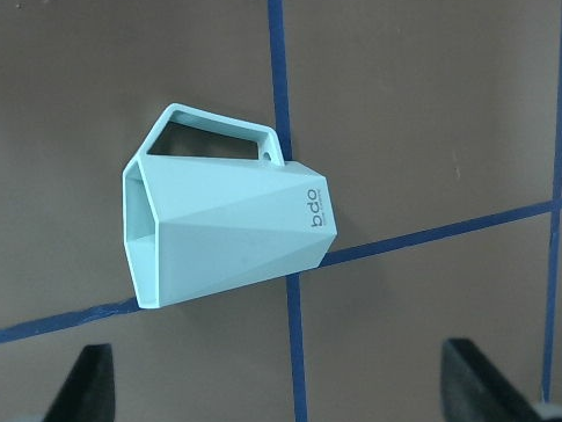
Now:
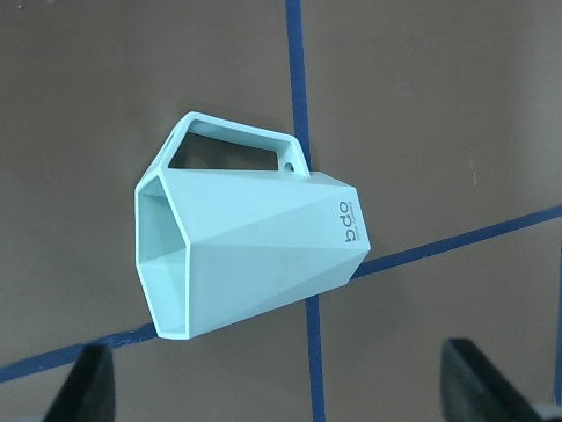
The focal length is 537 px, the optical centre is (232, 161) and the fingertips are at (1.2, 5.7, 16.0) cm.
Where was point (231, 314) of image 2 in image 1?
[198, 288]
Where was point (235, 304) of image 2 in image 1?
[198, 279]
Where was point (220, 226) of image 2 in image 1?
[189, 207]
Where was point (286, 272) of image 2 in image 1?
[252, 252]
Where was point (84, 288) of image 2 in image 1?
[76, 261]
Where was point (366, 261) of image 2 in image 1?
[344, 247]
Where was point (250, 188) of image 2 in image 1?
[222, 174]
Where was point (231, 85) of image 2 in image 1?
[214, 79]
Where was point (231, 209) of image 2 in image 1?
[198, 193]
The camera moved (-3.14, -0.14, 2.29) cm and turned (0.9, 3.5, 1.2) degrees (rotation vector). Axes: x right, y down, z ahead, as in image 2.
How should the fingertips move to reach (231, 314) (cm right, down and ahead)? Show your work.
Match in image 1: (198, 288)
Lens distortion: small
Corrected for the turn = (198, 288) rotated by (-0.9, -3.5, -1.2) degrees = (167, 299)
Parallax in x = 167 - 231 = -64 px
Pixels from centre = 167 - 232 = -65 px
Depth = (focal length · move right - pixels from centre · move ahead) / parallax = (537 · (-3.14) - (-65) · 2.29) / (-64) = (-1686.18 - (-148.85)) / (-64) = -1537.33 / (-64) = 24.0 cm
Right of the camera = (x - centre x) · depth / focal length = (231 - 232) · 24.0 / 537 = 0.0 cm
Down from the camera = (y - centre y) · depth / focal length = (314 - 161) · 24.0 / 537 = 6.8 cm
From the fingertips = (right, down, depth) - fingertips = (0.0, 6.8, 24.0) - (1.2, 5.7, 16.0) = (-1.2, 1.1, 8.0) cm
Between the fingers? no
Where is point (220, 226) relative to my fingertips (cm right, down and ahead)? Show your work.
Match in image 1: (189, 207)
Lens distortion: small
Corrected for the turn = (189, 207) rotated by (-0.9, -3.5, -1.2) degrees = (157, 217)
Parallax in x = 157 - 220 = -63 px
Pixels from centre = 157 - 232 = -75 px
Depth = (focal length · move right - pixels from centre · move ahead) / parallax = (537 · (-3.14) - (-75) · 2.29) / (-63) = (-1686.18 - (-171.75)) / (-63) = -1514.43 / (-63) = 24.0 cm
Right of the camera = (x - centre x) · depth / focal length = (220 - 232) · 24.0 / 537 = -0.5 cm
Down from the camera = (y - centre y) · depth / focal length = (226 - 161) · 24.0 / 537 = 2.9 cm
From the fingertips = (right, down, depth) - fingertips = (-0.5, 2.9, 24.0) - (1.2, 5.7, 16.0) = (-1.7, -2.8, 8.0) cm
Between the fingers? no
